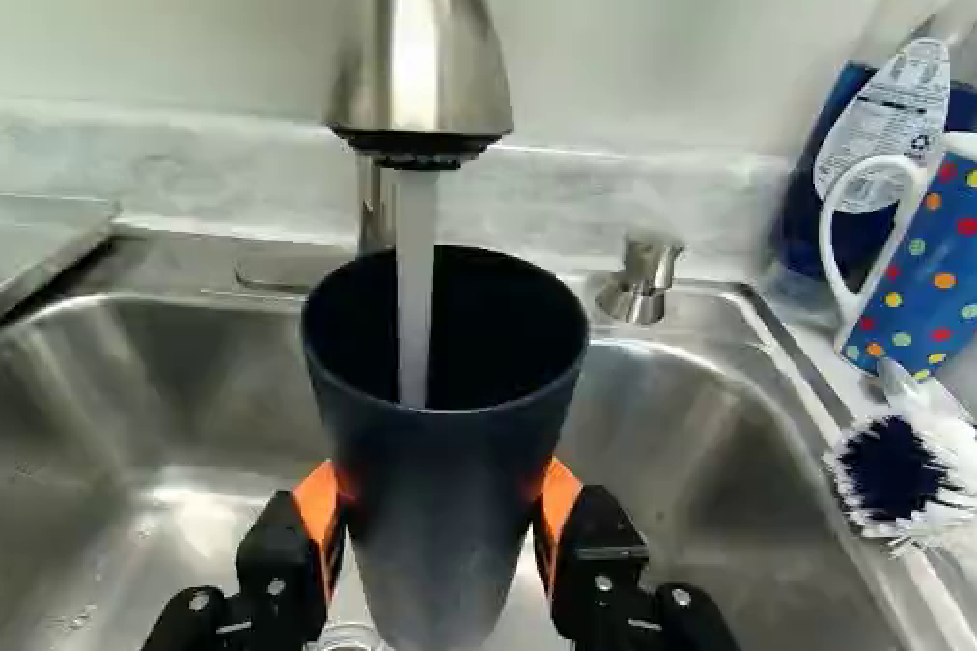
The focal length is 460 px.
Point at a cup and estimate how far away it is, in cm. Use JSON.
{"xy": [954, 261], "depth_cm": 26.7}
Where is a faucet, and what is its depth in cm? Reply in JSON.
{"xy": [634, 296], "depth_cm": 35.9}
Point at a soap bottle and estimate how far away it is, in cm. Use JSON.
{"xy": [929, 64], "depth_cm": 27.0}
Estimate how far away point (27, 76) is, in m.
0.40
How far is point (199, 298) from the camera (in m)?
0.36
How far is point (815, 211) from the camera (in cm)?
35.0
